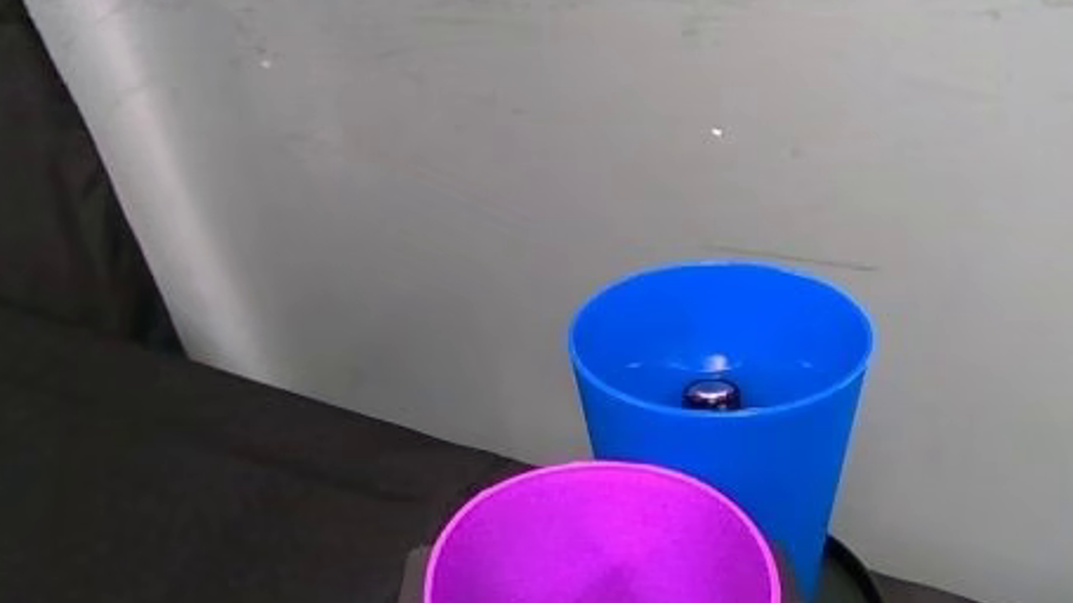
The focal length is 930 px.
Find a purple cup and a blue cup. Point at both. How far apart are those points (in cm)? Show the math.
Purple cup: pixel (602, 594), depth ≈ 14.4 cm
Blue cup: pixel (762, 328), depth ≈ 23.7 cm
Difference across the image ≈ 6.0 cm
Depth difference = 23.7 - 14.4 = 9.3 cm
Distance = √(difference across the image² + depth difference²) = √(6.0² + 9.3²) = 11.1 cm
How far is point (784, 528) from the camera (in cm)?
19.8
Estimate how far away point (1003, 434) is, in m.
0.630
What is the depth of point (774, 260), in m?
0.645
